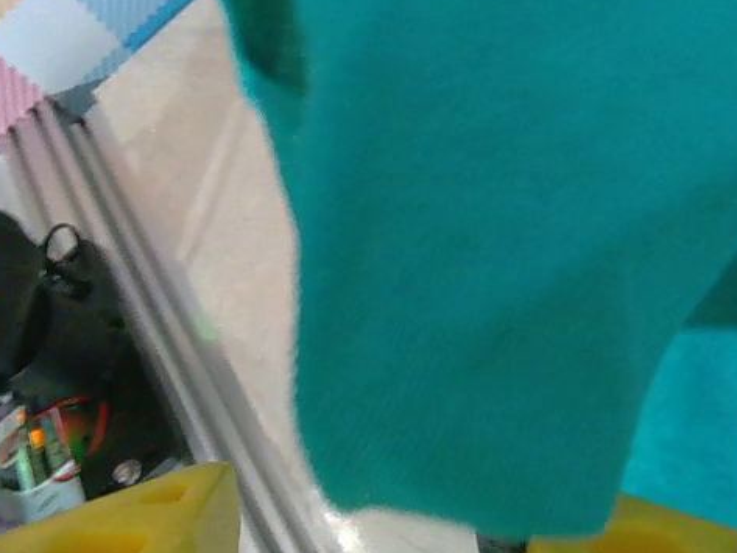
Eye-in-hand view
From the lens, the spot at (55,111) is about 22.2 inches away.
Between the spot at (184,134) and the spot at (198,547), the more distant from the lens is the spot at (184,134).
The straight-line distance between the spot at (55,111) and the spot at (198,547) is 23.5 inches.
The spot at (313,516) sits 11.9 inches from the camera.
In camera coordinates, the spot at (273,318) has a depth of 14.2 inches.
